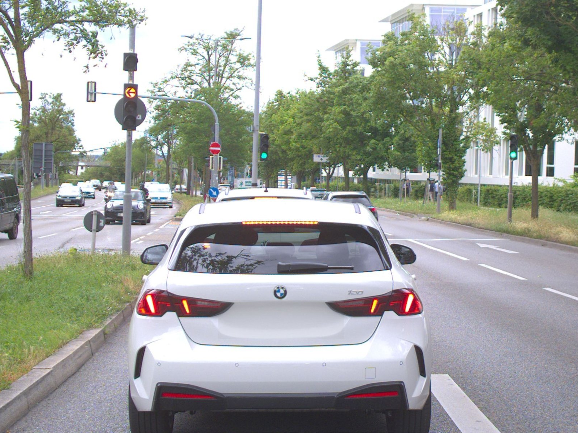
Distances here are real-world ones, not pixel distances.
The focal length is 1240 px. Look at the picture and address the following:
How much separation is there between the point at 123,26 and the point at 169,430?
32.5 ft

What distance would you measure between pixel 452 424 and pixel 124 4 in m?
9.79

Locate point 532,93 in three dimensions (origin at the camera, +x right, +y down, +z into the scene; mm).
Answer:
(7549, -3803, 38254)

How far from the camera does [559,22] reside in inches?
1288

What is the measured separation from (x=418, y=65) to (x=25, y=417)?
6013 cm

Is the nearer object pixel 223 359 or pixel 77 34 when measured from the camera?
pixel 223 359

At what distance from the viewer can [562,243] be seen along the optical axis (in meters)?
32.8

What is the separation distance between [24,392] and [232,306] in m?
2.47

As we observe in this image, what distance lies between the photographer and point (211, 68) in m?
76.5

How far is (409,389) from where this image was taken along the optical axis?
22.2ft

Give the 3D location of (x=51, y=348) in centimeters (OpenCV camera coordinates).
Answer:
(-199, 110, 1041)

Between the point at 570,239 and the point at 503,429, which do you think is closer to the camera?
the point at 503,429

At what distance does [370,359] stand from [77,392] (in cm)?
349

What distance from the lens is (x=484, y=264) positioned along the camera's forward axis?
84.8 feet

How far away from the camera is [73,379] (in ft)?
32.4

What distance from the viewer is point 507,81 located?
39.3 metres

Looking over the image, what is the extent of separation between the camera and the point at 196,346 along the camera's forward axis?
6.84 m

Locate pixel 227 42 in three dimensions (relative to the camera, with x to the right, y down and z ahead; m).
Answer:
(-3.86, -10.90, 78.00)

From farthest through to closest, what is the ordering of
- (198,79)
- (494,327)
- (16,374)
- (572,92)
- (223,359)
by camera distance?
(198,79) → (572,92) → (494,327) → (16,374) → (223,359)

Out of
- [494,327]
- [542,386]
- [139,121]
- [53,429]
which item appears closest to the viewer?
[53,429]

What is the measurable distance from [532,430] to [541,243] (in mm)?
27245

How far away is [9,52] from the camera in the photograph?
16.4m

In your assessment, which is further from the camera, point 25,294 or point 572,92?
point 572,92
